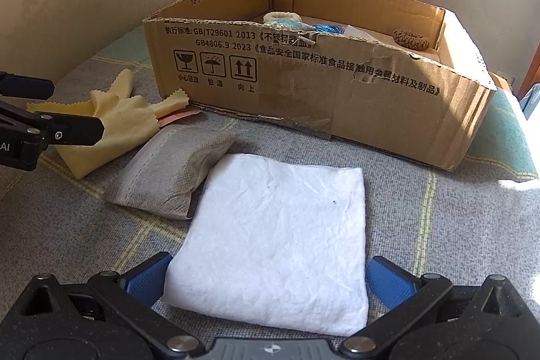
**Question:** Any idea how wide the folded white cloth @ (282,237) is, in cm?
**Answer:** Probably around 9.5 centimetres.

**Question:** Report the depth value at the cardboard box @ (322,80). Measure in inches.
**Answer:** Close to 7.0 inches.

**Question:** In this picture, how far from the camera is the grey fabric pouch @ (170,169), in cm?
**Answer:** It's roughly 16.8 centimetres from the lens.

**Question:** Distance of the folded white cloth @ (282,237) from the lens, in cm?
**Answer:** The camera is 15.8 centimetres from the folded white cloth @ (282,237).

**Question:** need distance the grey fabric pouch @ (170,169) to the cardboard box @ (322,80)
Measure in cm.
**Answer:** The distance is about 10.8 centimetres.

